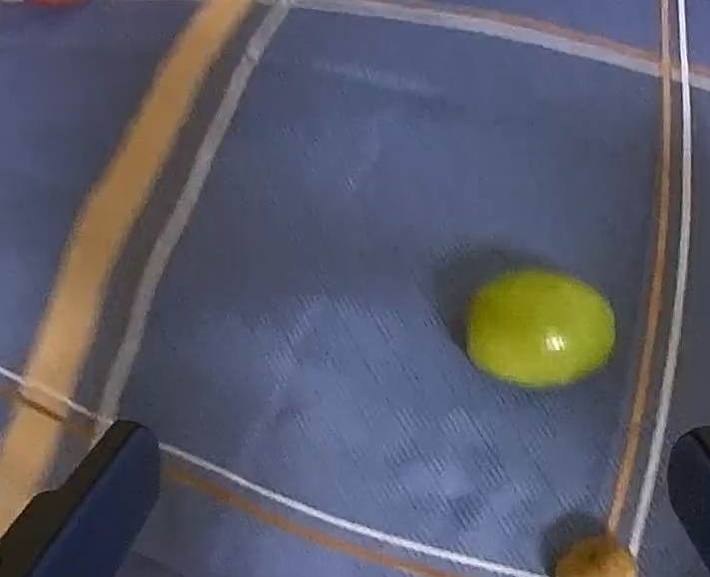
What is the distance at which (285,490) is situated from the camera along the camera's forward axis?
206 mm

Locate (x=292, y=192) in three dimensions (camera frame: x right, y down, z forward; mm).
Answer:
(-26, -39, 245)

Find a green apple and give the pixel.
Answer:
(540,328)

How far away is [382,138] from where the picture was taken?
249mm

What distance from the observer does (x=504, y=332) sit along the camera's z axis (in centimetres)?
18.7

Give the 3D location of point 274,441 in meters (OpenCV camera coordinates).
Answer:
(-0.029, 0.054, 0.212)

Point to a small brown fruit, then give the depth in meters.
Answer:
(594,572), 0.167 meters

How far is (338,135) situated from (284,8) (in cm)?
9.0

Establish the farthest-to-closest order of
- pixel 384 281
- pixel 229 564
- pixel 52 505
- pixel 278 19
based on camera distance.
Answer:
pixel 278 19 > pixel 384 281 > pixel 229 564 > pixel 52 505

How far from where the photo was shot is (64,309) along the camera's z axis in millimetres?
240

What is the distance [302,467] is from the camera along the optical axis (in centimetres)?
20.8

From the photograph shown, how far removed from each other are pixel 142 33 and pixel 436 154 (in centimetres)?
17.8

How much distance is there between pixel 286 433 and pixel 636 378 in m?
0.127

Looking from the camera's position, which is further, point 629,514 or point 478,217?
point 478,217

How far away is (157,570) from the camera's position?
0.655 ft

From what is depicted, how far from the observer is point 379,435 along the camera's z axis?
0.208 meters

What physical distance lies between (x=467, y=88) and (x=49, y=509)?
23.1 cm

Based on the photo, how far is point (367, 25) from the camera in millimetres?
274

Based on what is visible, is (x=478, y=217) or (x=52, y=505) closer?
(x=52, y=505)
